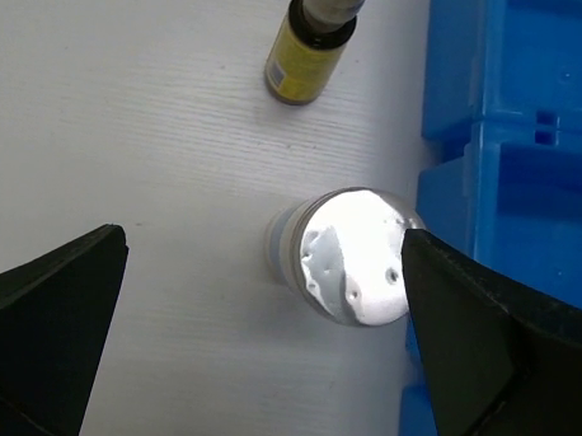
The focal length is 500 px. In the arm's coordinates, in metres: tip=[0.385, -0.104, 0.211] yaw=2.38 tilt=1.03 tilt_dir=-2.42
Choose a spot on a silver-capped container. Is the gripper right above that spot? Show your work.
Silver-capped container: pixel (334, 244)
Spot straight below the gripper: (230, 247)
Gap right in the image ≈ 0.035 m
Gap up in the image ≈ -0.001 m
Image right, in the arm's axes = (cos(yaw), sin(yaw)) = (cos(2.38), sin(2.38)) = (-0.724, 0.690)
Image up, in the arm's axes = (-sin(yaw), cos(yaw)) = (-0.690, -0.724)
Move = gap right × image right + gap up × image up = 0.035 × (-0.724, 0.690) + (-0.001) × (-0.690, -0.724) = (-0.025, 0.025) m
Target = tip + move = (0.385, -0.104) + (-0.025, 0.025) = (0.360, -0.079) m
Length of the move = √((-0.025)² + 0.025²) = 0.035 m
Lined up (within 0.02 m)? 0.035 ≥ 0.02, so no
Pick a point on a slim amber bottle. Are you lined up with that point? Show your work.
Slim amber bottle: pixel (318, 26)
Spot straight below the gripper: (230, 247)
Gap right in the image ≈ 0.034 m
Gap up in the image ≈ 0.105 m
Image right, in the arm's axes = (cos(yaw), sin(yaw)) = (cos(2.38), sin(2.38)) = (-0.724, 0.690)
Image up, in the arm's axes = (-sin(yaw), cos(yaw)) = (-0.690, -0.724)
Move = gap right × image right + gap up × image up = 0.034 × (-0.724, 0.690) + 0.105 × (-0.690, -0.724) = (-0.097, -0.053) m
Target = tip + move = (0.385, -0.104) + (-0.097, -0.053) = (0.288, -0.157) m
Length of the move = √((-0.097)² + (-0.053)²) = 0.111 m
Lined up (within 0.02 m)? 0.111 ≥ 0.02, so no
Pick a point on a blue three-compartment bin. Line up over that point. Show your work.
Blue three-compartment bin: pixel (561, 94)
Spot straight below the gripper: (230, 247)
Gap right in the image ≈ 0.250 m
Gap up in the image ≈ 0.118 m
Image right, in the arm's axes = (cos(yaw), sin(yaw)) = (cos(2.38), sin(2.38)) = (-0.724, 0.690)
Image up, in the arm's axes = (-sin(yaw), cos(yaw)) = (-0.690, -0.724)
Move = gap right × image right + gap up × image up = 0.250 × (-0.724, 0.690) + 0.118 × (-0.690, -0.724) = (-0.262, 0.087) m
Target = tip + move = (0.385, -0.104) + (-0.262, 0.087) = (0.123, -0.017) m
Length of the move = √((-0.262)² + 0.087²) = 0.276 m
Lined up before the move (within 0.02 m)? 0.276 ≥ 0.02, so no
